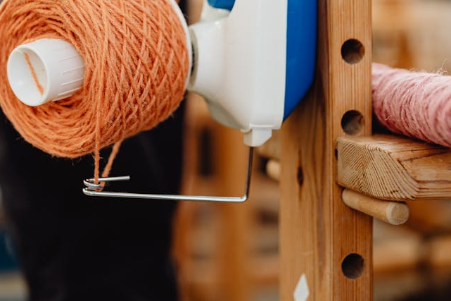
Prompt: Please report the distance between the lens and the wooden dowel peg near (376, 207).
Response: 0.782 metres

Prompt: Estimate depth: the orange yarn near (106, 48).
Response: 0.778 metres

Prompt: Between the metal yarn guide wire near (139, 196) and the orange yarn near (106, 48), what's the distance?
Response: 0.100 metres

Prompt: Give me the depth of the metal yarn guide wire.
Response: 0.790 metres

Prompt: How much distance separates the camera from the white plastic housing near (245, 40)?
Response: 0.813 metres

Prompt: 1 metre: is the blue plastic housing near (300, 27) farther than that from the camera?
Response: no

